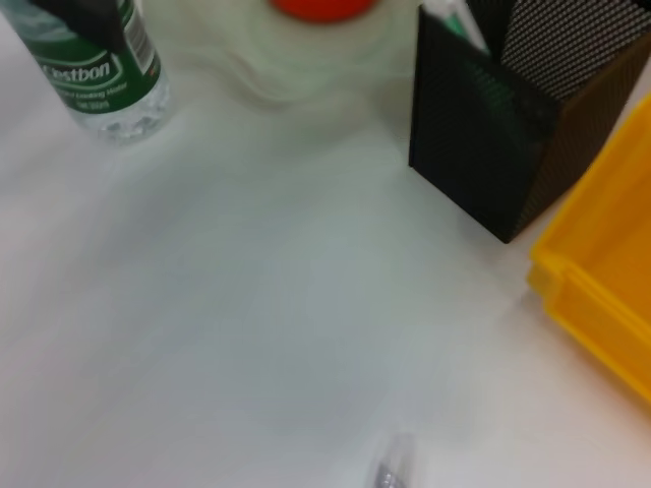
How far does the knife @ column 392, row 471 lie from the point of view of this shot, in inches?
Looks like 10.5 in.
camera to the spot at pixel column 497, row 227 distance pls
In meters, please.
I'd say 0.310 m.
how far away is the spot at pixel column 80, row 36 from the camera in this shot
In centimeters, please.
The depth is 29.4 cm.
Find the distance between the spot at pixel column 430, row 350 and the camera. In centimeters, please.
About 29.2 cm.
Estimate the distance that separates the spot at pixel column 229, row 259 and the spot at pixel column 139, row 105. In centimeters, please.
My estimate is 10.3 cm.
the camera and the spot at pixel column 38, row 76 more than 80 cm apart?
No.
